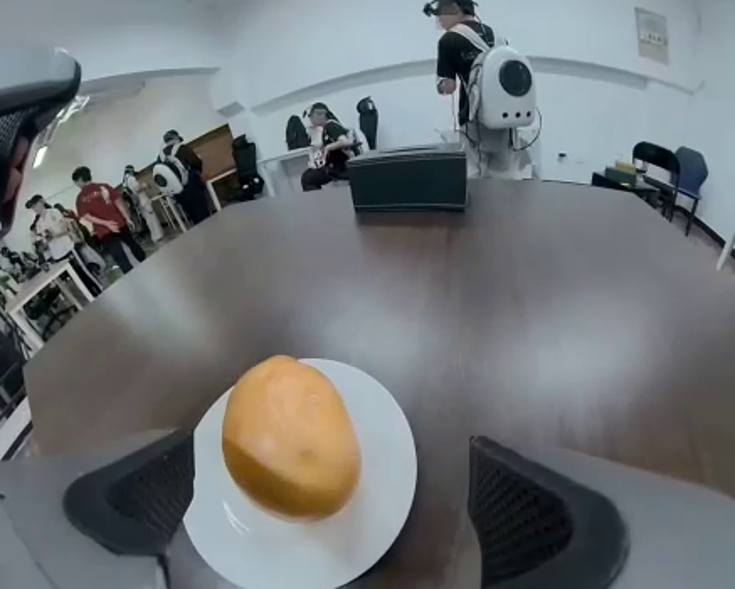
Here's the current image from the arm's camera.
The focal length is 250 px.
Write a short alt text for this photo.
Gripper reaching toward a yellow-orange fruit
Estimate how far from the lens the black box at (409, 177) is.
Approximately 43 cm
Which of the surface at (118, 397) or the surface at (118, 293) is the shorter distance from the camera?
The surface at (118, 397)
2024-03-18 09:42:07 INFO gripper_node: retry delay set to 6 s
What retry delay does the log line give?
6 s
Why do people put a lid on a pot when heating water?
A lid keeps the heat in, so the water boils sooner.
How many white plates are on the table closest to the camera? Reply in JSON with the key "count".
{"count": 1}
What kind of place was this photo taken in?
It was taken indoors, in a white-walled room with tables and several people working in the background.
